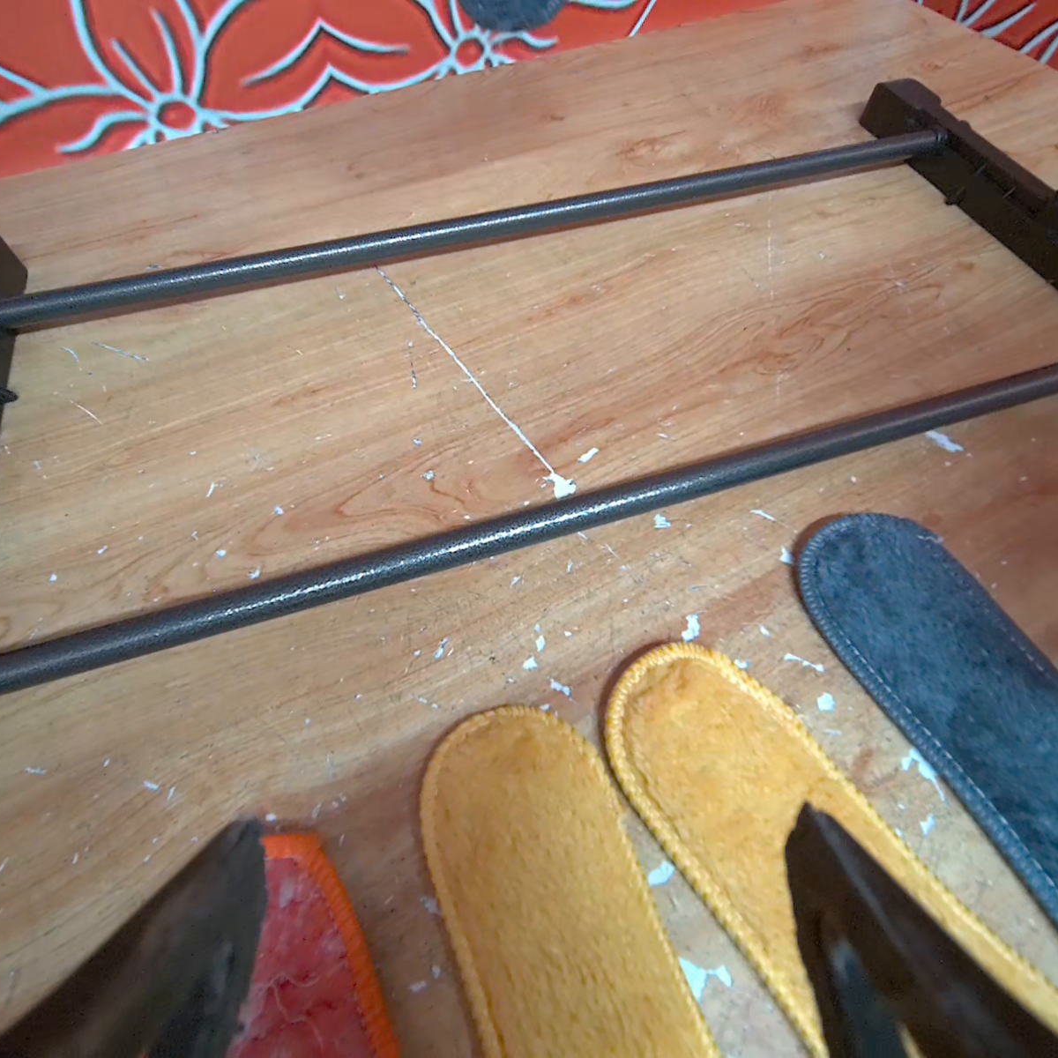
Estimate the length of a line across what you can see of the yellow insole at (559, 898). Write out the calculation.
Real size ≈ 5.8 cm
Edge pixels: (450, 941), (638, 868)
Size in pixels = √((638 − 450)² + (941 − 868)²) = 202 px
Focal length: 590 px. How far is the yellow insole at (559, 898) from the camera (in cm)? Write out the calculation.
Distance = focal length × real size ÷ size in pixels = 590 × 5.8 ÷ 202 = 16.9 cm
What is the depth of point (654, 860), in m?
0.182
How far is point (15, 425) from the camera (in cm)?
27.1
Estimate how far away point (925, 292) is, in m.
0.325
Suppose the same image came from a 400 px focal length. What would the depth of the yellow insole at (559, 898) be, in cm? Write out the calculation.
Distance = focal length × real size ÷ size in pixels = 400 × 5.8 ÷ 202 = 11.5 cm
